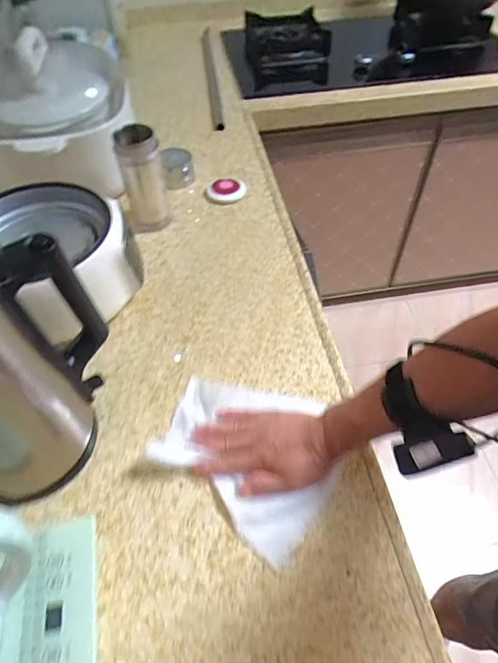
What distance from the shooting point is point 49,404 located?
49.1cm

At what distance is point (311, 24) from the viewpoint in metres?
1.307

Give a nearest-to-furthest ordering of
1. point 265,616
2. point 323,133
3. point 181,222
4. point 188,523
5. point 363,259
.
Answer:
point 265,616 < point 188,523 < point 181,222 < point 323,133 < point 363,259

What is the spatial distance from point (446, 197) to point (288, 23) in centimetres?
72.6

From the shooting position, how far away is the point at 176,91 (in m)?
1.087

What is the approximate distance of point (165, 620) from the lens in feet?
1.438

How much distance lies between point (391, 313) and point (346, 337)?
0.213m

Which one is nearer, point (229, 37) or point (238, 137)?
point (238, 137)

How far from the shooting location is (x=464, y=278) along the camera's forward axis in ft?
5.395

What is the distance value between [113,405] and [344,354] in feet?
3.517

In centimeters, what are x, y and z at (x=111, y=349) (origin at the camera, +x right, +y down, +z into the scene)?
(-19.2, 2.6, 63.2)

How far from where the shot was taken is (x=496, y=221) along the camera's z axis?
1.503 m

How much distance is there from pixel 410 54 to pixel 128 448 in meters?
1.137

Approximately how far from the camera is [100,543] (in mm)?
482

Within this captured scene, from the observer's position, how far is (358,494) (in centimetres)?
50.6

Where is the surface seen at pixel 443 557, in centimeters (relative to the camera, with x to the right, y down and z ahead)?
(51.5, 59.9, 119.6)

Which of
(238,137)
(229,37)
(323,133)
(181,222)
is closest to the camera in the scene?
(181,222)

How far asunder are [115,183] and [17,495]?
50.3 cm

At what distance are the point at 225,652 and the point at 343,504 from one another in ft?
0.599

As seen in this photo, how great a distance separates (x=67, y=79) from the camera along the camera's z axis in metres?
0.806

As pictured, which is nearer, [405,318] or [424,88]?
[424,88]

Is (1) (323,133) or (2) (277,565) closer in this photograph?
(2) (277,565)

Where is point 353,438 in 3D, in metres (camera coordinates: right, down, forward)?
(0.110, 0.112, 0.475)
